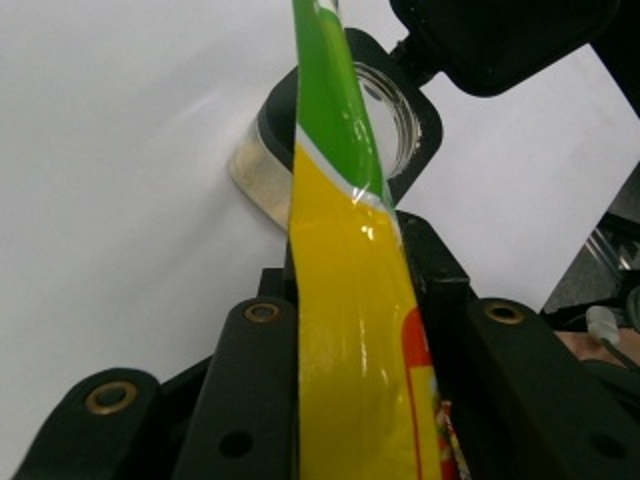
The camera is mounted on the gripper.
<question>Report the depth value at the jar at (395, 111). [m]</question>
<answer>about 0.211 m</answer>
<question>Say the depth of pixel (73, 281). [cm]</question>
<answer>about 21.2 cm</answer>
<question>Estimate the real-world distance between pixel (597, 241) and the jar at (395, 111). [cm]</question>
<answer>about 144.0 cm</answer>
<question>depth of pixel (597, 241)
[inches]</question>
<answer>about 54.3 in</answer>
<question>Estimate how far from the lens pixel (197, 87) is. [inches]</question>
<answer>about 9.8 in</answer>
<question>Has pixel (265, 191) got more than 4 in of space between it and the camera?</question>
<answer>yes</answer>
